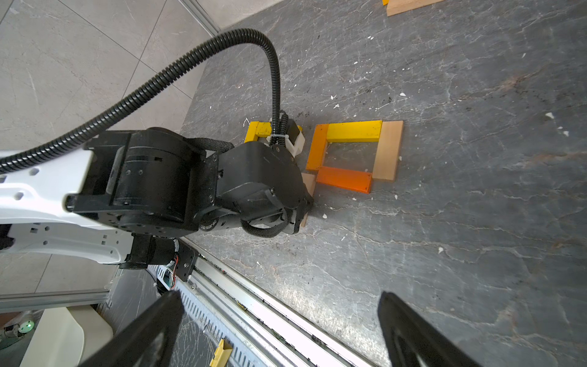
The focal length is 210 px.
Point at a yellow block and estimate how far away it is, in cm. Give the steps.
Location: (361, 131)
Endpoints: (327, 133), (380, 130)
Size in pixels = sqrt((380 - 327)^2 + (133 - 130)^2) = 53 px
True size: about 9.0 cm
Distance from the camera = focal length * true size / size in pixels = 210 * 9.0 / 53 = 35.7 cm
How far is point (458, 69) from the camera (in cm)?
30.2
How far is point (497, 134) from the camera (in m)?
0.257
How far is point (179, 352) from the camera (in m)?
0.079
